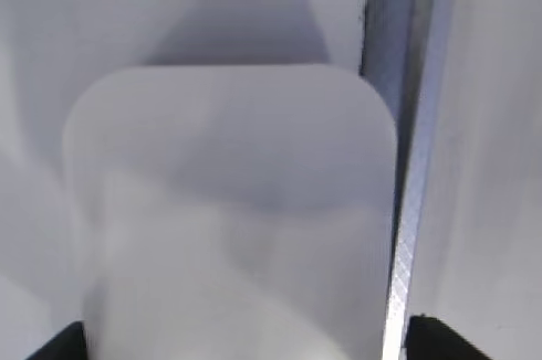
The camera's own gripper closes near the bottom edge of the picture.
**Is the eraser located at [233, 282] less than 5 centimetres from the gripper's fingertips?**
yes

